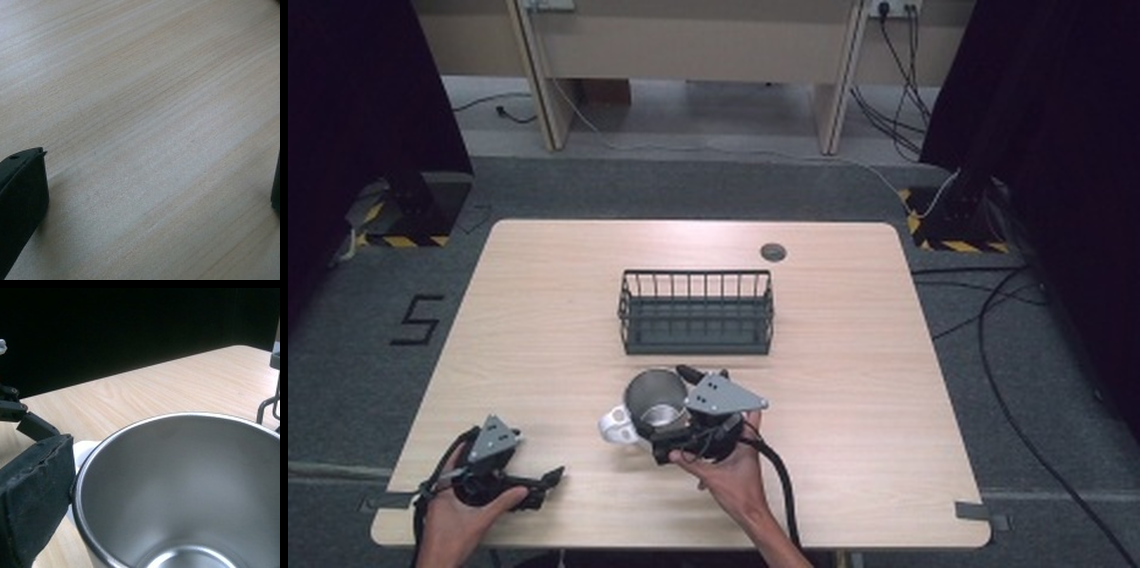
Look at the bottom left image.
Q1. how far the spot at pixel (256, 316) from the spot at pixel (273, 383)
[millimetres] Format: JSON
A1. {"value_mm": 1098}

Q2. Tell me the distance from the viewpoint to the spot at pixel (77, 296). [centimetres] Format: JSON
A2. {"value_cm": 80.9}

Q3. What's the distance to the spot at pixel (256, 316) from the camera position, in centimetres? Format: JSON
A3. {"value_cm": 129.1}

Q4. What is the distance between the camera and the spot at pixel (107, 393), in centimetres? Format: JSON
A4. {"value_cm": 40.5}

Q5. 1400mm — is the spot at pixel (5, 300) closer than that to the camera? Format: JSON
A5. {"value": true}

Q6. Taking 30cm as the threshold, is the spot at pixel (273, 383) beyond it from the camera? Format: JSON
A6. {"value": true}

